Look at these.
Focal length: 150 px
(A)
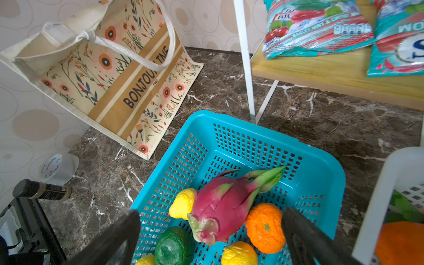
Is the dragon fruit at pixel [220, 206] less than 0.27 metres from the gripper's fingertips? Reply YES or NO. YES.
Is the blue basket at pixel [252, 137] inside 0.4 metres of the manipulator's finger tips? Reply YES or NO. YES.
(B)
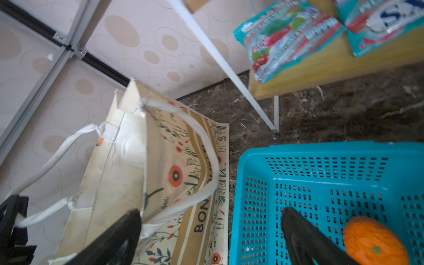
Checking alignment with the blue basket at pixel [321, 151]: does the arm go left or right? Right.
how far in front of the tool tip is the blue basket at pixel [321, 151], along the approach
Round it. 0.13 metres.
